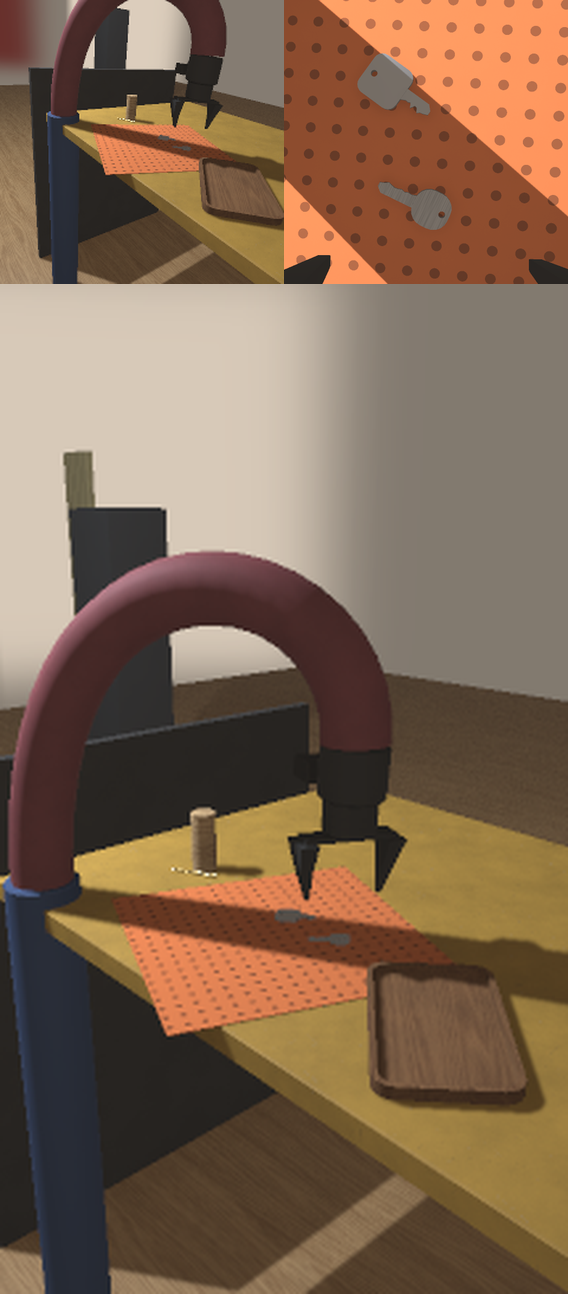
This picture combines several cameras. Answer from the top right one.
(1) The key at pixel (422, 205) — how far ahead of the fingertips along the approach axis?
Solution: approx. 0.05m
